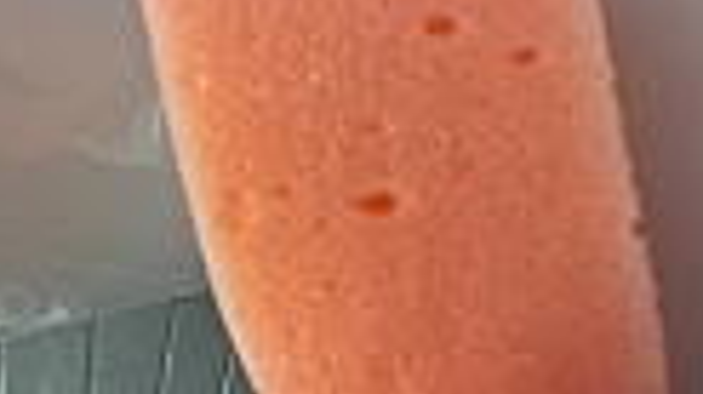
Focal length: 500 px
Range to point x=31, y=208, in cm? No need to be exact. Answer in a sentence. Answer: The camera sees point x=31, y=208 at a depth of 25cm.
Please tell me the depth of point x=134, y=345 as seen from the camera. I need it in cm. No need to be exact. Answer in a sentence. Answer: The camera sees point x=134, y=345 at a depth of 51cm.
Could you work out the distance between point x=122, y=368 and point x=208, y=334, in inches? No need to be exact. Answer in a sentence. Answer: Measured in 3D, the distance from point x=122, y=368 to point x=208, y=334 is 4in.
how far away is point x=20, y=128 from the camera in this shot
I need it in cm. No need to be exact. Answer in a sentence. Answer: In camera coordinates, point x=20, y=128 has a depth of 23cm.
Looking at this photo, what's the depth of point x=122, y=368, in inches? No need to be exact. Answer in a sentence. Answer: The z-distance from the camera to point x=122, y=368 is 20in.
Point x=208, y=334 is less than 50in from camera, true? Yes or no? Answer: Yes
